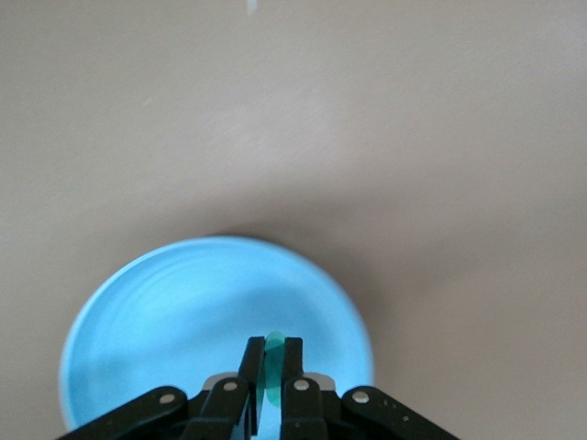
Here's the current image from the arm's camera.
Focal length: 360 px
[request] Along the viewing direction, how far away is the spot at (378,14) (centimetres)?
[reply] 23.1 cm.
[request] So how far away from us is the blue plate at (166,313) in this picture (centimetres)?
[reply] 23.9 cm.
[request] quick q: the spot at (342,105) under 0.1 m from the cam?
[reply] No.
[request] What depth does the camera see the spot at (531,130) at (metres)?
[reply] 0.249 m.
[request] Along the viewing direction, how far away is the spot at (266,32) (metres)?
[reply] 0.228 m.
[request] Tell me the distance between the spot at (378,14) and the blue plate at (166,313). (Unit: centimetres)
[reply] 24.3 cm.
